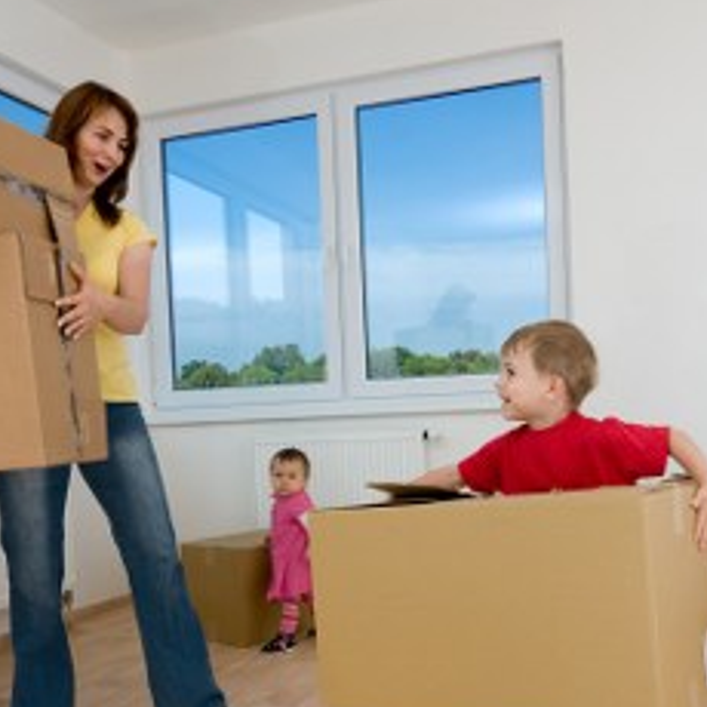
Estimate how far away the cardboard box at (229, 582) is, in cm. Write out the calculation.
Opposite edges: (224, 535), (240, 648)
Real span ≈ 35.2 cm
Apparent span = √((240 − 224)² + (648 − 535)²) = 114 px
Focal length ≈ 940 px
Depth = focal length × real span ÷ apparent span = 940 × 35.2 ÷ 114 = 290.2 cm
